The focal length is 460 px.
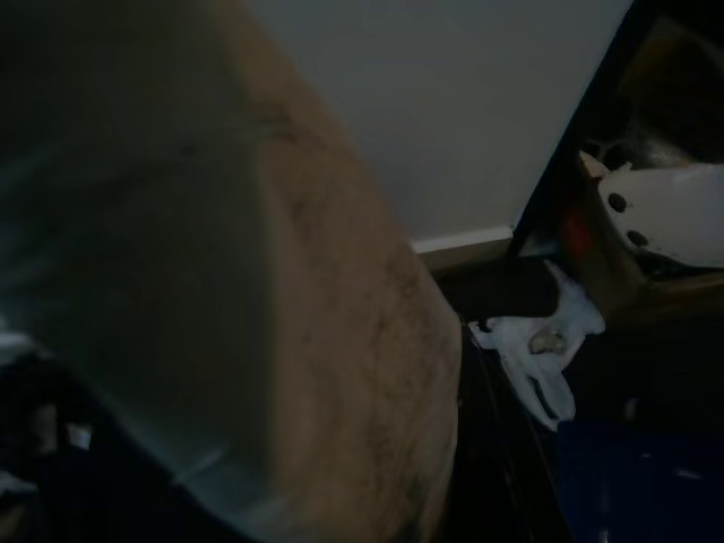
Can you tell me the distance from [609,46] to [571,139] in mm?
126

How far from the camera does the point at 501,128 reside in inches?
19.37

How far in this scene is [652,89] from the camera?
0.88 meters

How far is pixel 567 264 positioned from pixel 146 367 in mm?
806

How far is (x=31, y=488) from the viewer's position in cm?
61.4

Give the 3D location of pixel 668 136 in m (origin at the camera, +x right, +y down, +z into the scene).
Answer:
(0.567, -0.251, 0.857)

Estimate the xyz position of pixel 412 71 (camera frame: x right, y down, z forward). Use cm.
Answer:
(4.0, -17.0, 39.4)

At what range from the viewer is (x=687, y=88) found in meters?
0.81

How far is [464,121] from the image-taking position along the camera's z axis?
469 millimetres

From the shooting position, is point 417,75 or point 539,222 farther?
point 539,222

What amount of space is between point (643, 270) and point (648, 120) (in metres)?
0.45

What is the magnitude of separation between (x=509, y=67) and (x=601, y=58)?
93 mm

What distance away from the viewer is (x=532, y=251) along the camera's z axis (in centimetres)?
79.8

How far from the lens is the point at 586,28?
393 millimetres

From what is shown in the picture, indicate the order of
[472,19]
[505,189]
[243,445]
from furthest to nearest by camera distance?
[505,189] → [472,19] → [243,445]

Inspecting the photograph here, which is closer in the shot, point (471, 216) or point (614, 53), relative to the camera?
point (614, 53)

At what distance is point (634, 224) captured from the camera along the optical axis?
0.63 meters

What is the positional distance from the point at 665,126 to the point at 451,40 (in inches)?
27.61

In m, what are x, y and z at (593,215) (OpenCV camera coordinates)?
(0.335, -0.080, 0.675)

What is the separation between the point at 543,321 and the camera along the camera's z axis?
2.366ft

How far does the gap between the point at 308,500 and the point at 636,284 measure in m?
0.66

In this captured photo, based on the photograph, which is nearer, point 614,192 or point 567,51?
point 567,51

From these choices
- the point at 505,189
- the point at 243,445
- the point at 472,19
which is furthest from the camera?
the point at 505,189
